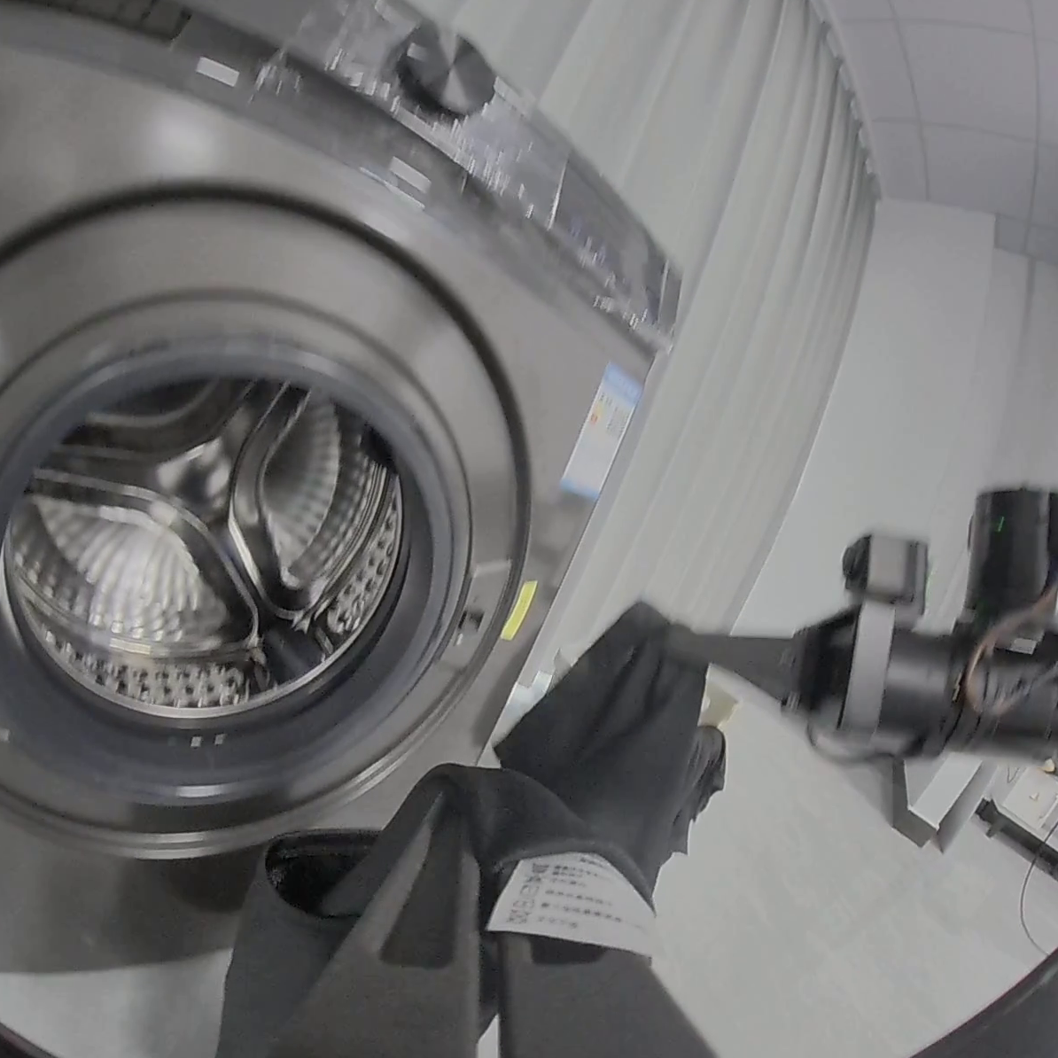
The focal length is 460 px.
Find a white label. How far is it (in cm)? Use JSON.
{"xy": [616, 399], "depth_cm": 40.1}
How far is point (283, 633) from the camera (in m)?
0.588
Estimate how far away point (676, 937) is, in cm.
61.7
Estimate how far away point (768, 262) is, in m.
1.192
